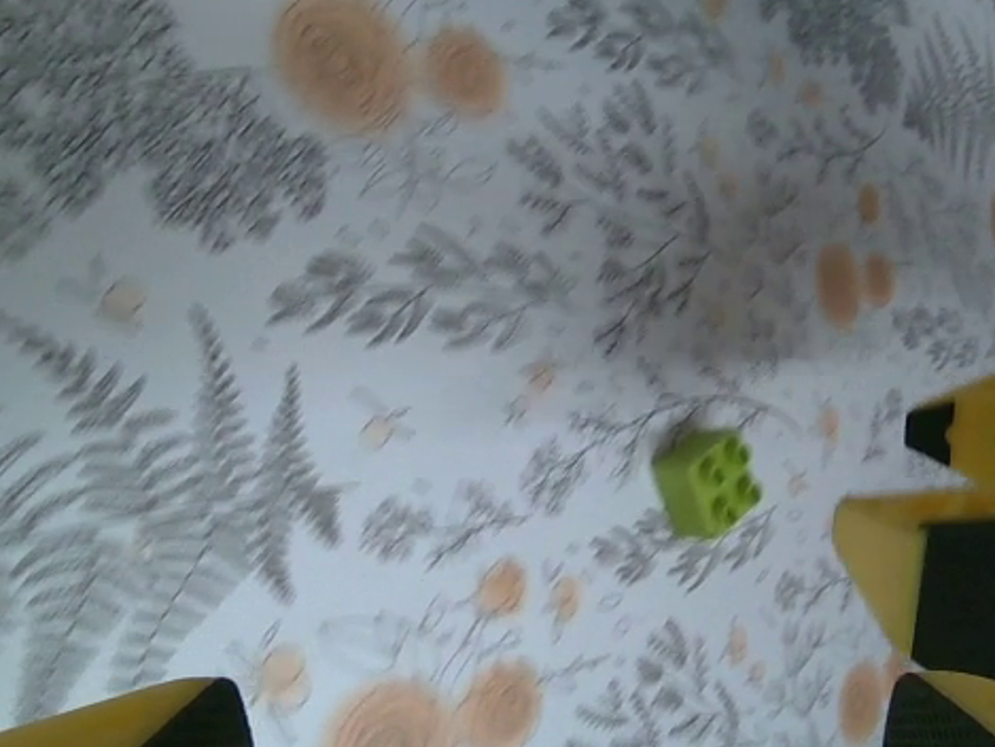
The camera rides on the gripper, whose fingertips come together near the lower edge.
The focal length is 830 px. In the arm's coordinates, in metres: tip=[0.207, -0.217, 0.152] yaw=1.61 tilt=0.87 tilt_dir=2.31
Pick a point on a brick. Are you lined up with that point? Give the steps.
Brick: at (707, 480)
Where the gripper would land, going straight down: (174, 590)
Gap right in the image ≈ 0.174 m
Gap up in the image ≈ 0.022 m
Image right, in the arm's axes = (cos(yaw), sin(yaw)) = (cos(1.61), sin(1.61)) = (-0.039, 0.999)
Image up, in the arm's axes = (-sin(yaw), cos(yaw)) = (-0.999, -0.039)
Move = gap right × image right + gap up × image up = 0.174 × (-0.039, 0.999) + 0.022 × (-0.999, -0.039) = (-0.029, 0.173) m
Target = tip + move = (0.207, -0.217) + (-0.029, 0.173) = (0.178, -0.044) m
Distance to move = √((-0.029)² + 0.173²) = 0.175 m
Lined up (within 0.02 m)? 0.175 ≥ 0.02, so no
